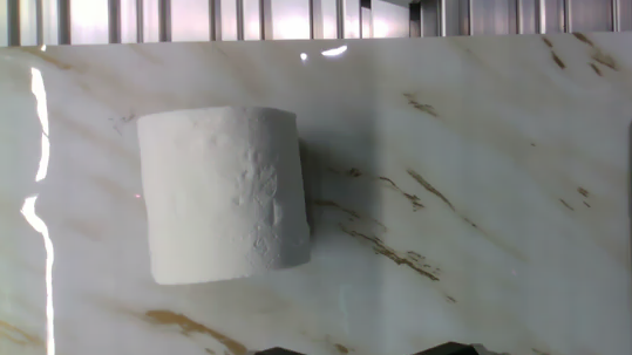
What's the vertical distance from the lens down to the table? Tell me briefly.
The camera is at 42.5 cm.
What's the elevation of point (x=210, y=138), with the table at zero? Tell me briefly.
It's 10.1 cm up.
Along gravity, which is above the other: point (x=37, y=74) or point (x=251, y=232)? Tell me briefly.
It's point (x=251, y=232).
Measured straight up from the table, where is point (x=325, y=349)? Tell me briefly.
Its height is 0.0 cm.
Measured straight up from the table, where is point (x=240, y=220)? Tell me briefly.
Its height is 9.7 cm.
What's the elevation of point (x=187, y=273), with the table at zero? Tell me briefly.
It's 9.8 cm up.
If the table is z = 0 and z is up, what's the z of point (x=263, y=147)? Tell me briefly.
It's 8.9 cm up.
